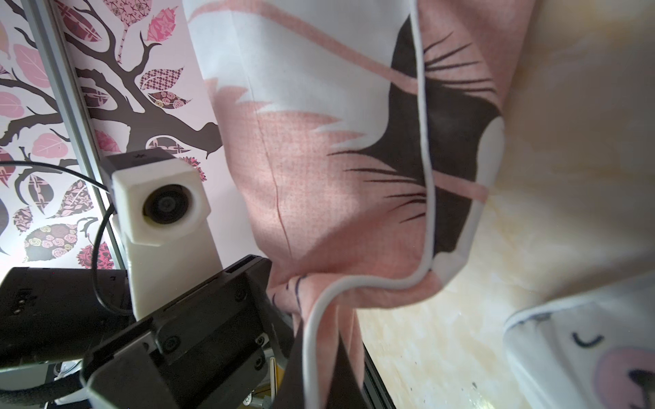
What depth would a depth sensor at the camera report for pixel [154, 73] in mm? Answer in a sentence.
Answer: It's about 470 millimetres away.
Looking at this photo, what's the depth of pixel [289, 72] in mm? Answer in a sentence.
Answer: It's about 86 millimetres away.
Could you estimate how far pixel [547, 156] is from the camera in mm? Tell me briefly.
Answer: Roughly 109 millimetres.
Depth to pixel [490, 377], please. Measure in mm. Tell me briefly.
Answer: Looks like 142 millimetres.
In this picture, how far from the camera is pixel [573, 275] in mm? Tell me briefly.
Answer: Close to 103 millimetres.
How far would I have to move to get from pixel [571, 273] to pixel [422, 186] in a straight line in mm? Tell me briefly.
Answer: Around 81 millimetres, point to point.
